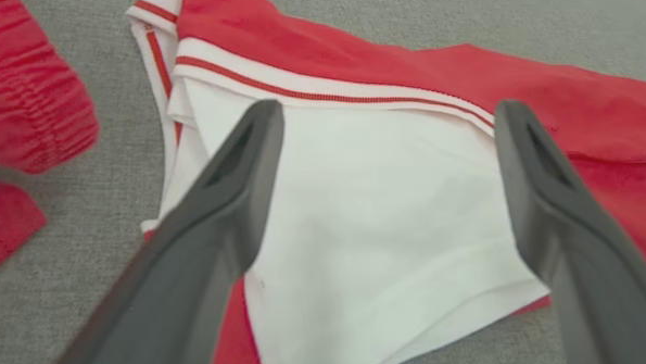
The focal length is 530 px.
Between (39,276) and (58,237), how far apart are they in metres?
0.012

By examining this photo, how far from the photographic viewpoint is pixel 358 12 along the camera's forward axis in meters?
0.274

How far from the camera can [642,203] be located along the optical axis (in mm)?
243

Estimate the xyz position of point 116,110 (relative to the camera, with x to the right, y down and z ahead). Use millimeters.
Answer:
(-72, -26, 191)

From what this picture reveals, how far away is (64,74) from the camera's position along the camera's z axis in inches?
5.23

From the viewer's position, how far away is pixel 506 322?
0.196m

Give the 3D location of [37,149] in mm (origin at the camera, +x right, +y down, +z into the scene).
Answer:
(-66, -8, 130)

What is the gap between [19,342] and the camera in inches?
5.75

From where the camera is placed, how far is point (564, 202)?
80 mm

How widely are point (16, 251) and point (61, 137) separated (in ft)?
0.141

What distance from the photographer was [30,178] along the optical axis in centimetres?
16.8

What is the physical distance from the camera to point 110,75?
19.9 centimetres

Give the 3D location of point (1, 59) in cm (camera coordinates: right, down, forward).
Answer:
(-7.5, -2.9, 12.7)

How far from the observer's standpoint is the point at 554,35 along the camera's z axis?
325mm

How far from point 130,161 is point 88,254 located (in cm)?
3.4
